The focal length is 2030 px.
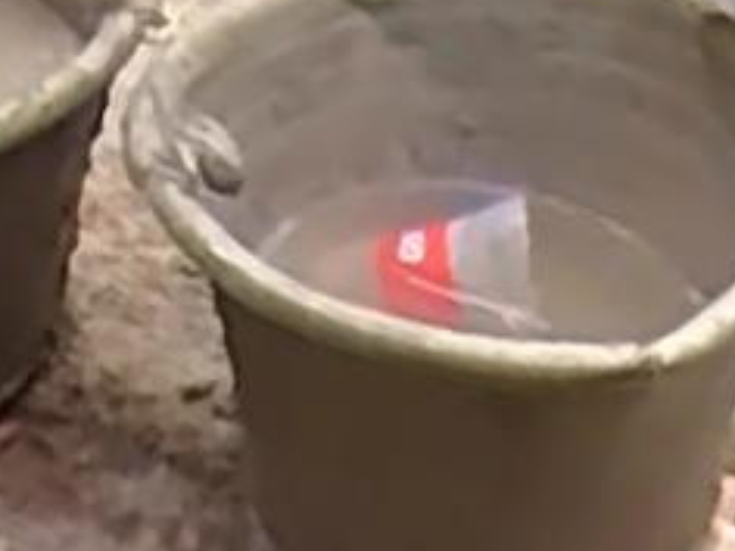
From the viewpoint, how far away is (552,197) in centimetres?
99.5

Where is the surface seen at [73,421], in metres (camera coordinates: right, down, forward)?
(-0.144, 0.072, 0.989)

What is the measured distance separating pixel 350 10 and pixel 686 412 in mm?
302

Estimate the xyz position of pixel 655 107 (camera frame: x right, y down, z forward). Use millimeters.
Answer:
(131, -77, 936)

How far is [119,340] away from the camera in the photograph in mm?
1053

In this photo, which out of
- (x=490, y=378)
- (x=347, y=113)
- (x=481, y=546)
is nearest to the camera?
(x=490, y=378)

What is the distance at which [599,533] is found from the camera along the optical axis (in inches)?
31.23

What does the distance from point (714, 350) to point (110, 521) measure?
12.81 inches

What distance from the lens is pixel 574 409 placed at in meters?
0.737

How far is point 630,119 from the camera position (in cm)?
95.2

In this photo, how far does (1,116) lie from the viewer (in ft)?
2.729

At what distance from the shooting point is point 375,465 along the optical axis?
0.816 meters

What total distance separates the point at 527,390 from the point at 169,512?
272mm

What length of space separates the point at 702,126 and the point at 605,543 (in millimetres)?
209

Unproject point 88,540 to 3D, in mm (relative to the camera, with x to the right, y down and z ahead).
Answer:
(-127, 121, 924)

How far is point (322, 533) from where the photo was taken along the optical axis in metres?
0.871

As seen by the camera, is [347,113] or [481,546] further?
[347,113]

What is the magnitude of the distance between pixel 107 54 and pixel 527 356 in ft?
0.849

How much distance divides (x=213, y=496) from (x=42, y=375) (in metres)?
0.111

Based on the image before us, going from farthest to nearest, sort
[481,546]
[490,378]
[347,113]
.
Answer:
1. [347,113]
2. [481,546]
3. [490,378]

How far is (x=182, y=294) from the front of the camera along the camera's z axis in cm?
107.3

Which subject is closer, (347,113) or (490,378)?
(490,378)
